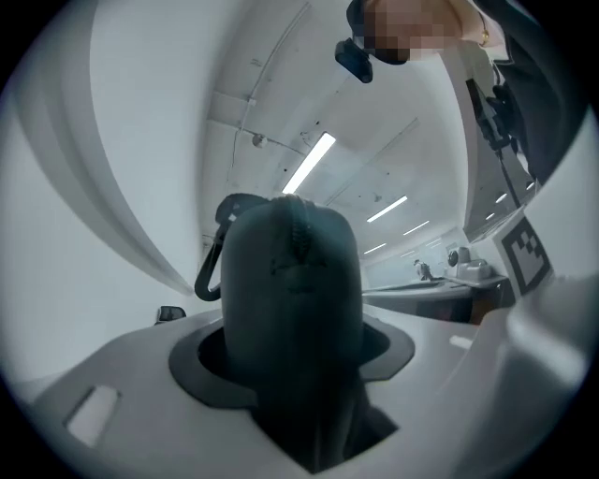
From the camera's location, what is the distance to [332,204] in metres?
3.688

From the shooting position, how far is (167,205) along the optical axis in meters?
0.896

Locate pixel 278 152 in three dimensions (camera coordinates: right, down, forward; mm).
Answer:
(-292, -1399, 2119)

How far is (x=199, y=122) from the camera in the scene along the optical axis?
3.435 feet

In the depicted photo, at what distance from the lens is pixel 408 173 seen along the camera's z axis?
2862 mm

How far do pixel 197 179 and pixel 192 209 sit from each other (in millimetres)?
454

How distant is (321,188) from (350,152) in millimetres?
1013

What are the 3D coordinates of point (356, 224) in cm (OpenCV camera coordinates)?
(213.2, -48.4, 479.6)

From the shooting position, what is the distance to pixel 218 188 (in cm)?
232.1

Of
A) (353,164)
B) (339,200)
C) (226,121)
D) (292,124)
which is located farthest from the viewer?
(339,200)

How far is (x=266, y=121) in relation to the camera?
162.8cm

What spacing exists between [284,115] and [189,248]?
8.132ft

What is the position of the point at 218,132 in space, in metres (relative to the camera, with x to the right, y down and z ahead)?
(-1.011, -1.374, 1.453)

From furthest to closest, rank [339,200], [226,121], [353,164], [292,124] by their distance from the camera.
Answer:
[339,200] → [353,164] → [292,124] → [226,121]

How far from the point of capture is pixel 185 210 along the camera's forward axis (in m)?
1.494

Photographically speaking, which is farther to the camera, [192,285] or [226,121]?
[192,285]

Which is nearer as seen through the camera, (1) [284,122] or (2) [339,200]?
(1) [284,122]

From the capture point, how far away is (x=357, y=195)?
137.11 inches

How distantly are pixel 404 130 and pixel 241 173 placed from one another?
317.1cm

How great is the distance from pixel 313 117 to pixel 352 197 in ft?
7.728

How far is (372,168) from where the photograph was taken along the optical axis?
274.3cm

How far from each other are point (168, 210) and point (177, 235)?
0.464 meters

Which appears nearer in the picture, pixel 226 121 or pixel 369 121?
pixel 226 121
